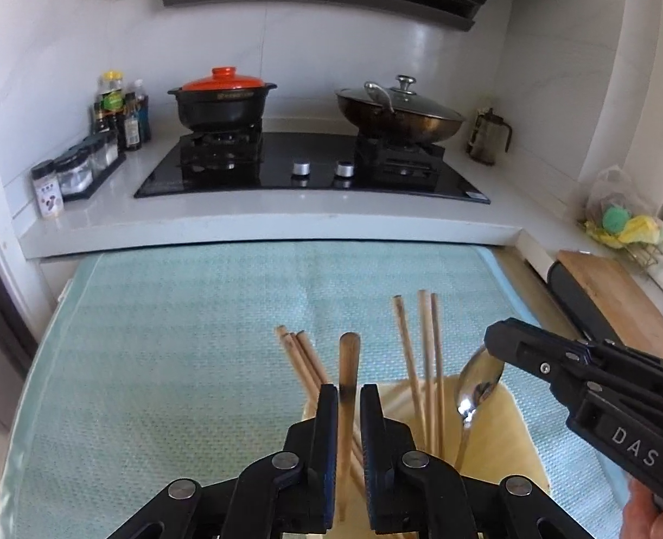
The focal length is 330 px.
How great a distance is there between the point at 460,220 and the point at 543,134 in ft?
1.646

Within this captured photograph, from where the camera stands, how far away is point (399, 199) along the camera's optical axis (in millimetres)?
631

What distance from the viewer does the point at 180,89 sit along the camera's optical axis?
615mm

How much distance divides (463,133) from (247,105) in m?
0.753

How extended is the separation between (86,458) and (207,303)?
26.1 centimetres

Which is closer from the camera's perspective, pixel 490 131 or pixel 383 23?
pixel 383 23

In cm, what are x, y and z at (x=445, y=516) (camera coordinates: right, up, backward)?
(2.4, -5.2, -5.4)

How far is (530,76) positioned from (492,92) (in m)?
0.195

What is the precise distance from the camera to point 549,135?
2.450 feet

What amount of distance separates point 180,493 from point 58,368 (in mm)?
409

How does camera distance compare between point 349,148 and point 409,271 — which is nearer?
point 409,271

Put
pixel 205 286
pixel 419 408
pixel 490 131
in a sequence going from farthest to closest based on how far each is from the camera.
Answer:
pixel 490 131 > pixel 205 286 > pixel 419 408

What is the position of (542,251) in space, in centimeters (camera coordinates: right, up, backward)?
(40.9, 4.6, -56.1)

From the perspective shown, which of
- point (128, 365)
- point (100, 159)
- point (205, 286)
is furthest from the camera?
point (100, 159)

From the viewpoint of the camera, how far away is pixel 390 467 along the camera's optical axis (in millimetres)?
74

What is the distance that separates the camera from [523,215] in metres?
0.683

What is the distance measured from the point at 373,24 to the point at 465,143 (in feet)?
1.698

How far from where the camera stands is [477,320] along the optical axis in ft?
1.531

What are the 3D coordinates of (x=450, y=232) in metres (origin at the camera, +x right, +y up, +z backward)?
(0.222, 0.074, -0.604)

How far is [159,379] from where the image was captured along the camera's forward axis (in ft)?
1.087

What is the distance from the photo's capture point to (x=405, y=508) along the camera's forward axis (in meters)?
0.063

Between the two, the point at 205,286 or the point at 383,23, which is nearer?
the point at 205,286

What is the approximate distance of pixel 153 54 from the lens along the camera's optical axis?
0.741 meters
